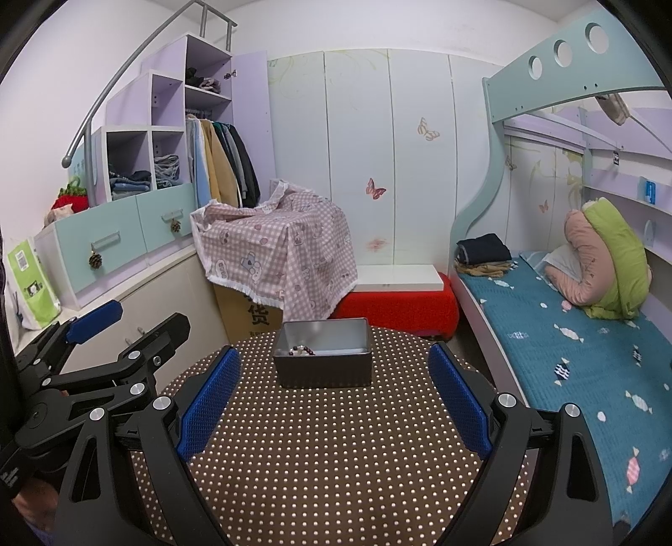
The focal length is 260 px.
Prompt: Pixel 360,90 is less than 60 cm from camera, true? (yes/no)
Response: no

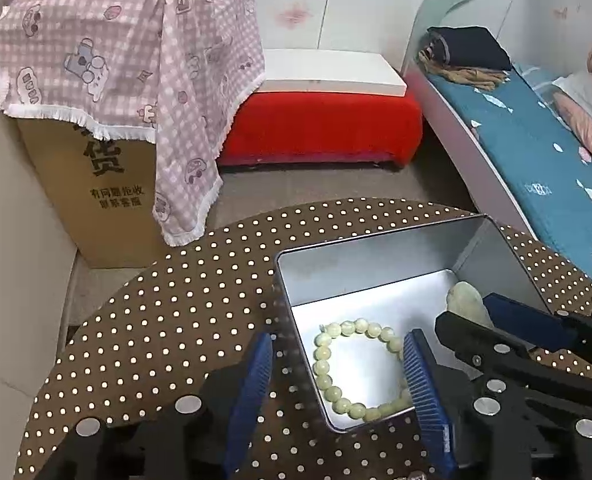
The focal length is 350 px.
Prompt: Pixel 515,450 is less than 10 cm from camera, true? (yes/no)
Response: yes

